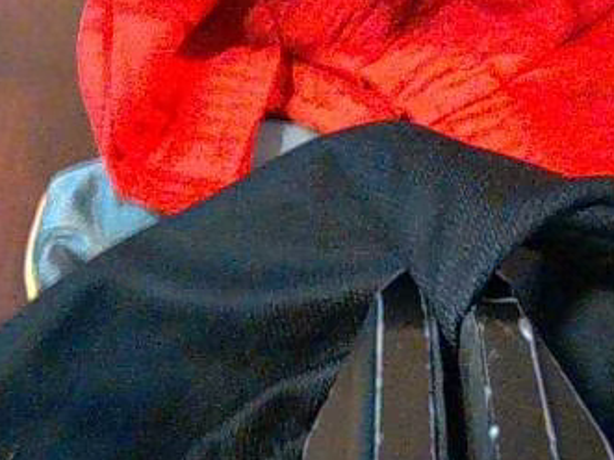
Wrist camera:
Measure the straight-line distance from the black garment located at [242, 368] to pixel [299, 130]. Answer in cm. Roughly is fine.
About 16 cm.
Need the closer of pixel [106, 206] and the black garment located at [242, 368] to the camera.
The black garment located at [242, 368].
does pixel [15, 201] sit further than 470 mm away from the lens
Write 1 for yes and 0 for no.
0
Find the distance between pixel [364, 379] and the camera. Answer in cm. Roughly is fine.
About 8 cm.
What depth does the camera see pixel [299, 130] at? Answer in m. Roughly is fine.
About 0.27 m.
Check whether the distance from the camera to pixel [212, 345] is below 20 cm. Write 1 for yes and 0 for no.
1
